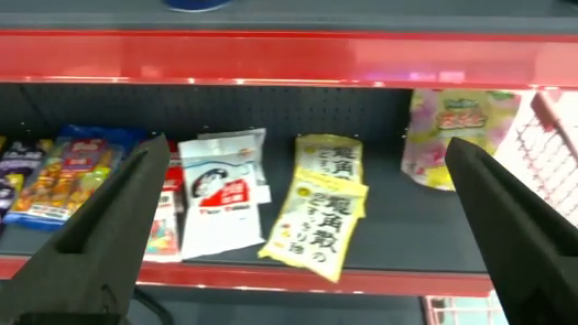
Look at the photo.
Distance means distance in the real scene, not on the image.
Q1. Estimate the distance that separates pixel column 221, row 225 and pixel column 323, row 77.
A1. 39.2 centimetres.

Q2. depth from camera for pixel column 203, row 196
A2. 62.7 centimetres.

Q3. Where along the depth axis is pixel column 351, row 229, counting from the camera?
A3. 60.8 centimetres.

Q4. Camera-to-pixel column 323, row 77 range?
A4. 28.2 centimetres.

Q5. Quick one: pixel column 78, row 21 nearer the lens than pixel column 346, row 183? (Y/N)
A5. Y.

